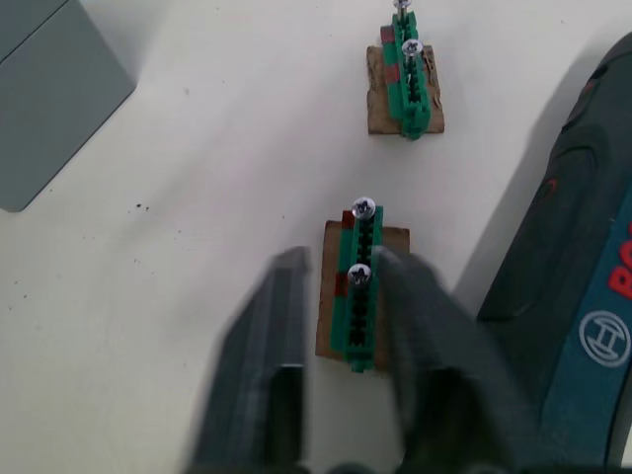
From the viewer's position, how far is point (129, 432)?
114 mm

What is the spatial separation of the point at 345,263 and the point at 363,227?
1.2 cm

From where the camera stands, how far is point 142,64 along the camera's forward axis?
0.538 feet

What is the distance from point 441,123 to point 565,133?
0.040 m

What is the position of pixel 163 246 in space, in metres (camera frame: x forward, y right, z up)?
(0.134, -0.053, -0.004)

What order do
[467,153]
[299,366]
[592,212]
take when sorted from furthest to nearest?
[467,153]
[592,212]
[299,366]

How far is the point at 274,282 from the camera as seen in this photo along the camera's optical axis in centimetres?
8.4

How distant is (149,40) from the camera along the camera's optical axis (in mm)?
168

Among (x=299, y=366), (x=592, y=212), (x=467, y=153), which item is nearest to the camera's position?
(x=299, y=366)

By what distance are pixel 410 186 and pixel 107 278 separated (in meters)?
0.110

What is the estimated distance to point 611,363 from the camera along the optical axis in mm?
83

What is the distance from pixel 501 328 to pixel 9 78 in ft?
0.533

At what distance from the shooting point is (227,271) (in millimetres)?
129

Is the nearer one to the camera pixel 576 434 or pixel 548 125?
pixel 576 434

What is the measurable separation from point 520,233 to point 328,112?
0.080 m

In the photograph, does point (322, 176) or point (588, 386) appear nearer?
point (588, 386)

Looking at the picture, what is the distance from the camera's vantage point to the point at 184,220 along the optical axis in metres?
0.136

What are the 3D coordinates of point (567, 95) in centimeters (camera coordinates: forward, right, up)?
(14.1, 9.3, 5.2)

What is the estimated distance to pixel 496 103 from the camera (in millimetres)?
143

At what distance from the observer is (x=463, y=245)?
127 mm

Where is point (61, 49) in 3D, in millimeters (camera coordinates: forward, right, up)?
(129, -86, 62)

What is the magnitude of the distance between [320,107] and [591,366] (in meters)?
0.117

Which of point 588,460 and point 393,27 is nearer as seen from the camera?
point 588,460
